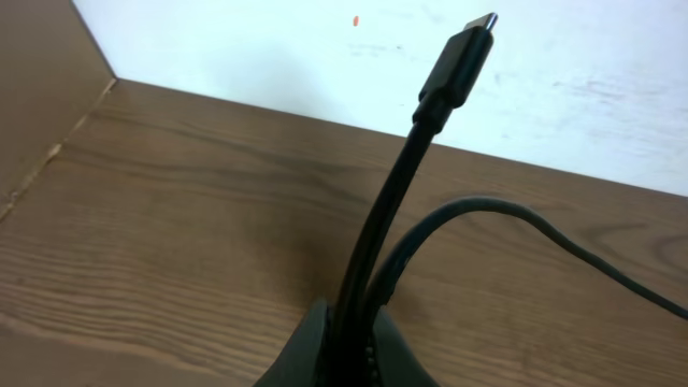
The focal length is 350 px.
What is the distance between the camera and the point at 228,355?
0.354 meters

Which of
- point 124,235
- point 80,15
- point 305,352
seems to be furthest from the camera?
point 80,15

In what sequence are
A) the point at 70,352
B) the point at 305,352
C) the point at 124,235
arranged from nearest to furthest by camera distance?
the point at 305,352, the point at 70,352, the point at 124,235

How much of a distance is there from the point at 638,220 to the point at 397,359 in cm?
59.2

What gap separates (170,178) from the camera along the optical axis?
45.0 cm

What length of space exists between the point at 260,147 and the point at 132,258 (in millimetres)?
208

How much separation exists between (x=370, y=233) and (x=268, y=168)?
0.407 metres

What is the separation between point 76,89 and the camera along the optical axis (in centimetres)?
46.5

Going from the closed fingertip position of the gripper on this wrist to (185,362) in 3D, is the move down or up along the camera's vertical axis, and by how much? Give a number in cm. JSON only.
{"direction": "down", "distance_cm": 13.5}

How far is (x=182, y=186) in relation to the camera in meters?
0.446

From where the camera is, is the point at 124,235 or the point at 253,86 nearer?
the point at 124,235

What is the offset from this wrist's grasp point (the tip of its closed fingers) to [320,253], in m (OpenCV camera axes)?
(-0.030, 0.037, 0.325)

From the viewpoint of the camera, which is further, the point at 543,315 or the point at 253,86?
the point at 253,86

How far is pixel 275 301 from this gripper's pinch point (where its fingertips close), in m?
0.313

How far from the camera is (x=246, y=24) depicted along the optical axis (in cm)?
41.4

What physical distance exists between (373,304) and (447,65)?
0.209ft

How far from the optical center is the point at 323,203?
455 millimetres

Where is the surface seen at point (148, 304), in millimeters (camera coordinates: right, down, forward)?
(-211, 119, 370)

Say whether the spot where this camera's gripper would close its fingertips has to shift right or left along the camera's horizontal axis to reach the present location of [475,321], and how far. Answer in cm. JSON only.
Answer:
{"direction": "right", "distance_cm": 14.8}

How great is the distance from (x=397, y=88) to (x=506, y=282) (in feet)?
0.914

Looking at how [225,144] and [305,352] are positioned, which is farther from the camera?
[225,144]

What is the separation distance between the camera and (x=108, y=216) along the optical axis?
41.6 centimetres

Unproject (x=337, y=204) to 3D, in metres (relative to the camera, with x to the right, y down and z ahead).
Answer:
(-0.013, 0.014, 0.456)

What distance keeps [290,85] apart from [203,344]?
33.6 centimetres

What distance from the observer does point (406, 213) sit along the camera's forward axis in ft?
1.510

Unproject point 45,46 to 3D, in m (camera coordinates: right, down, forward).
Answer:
(-0.357, -0.174, 0.410)

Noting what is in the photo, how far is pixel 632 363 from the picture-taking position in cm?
39.1
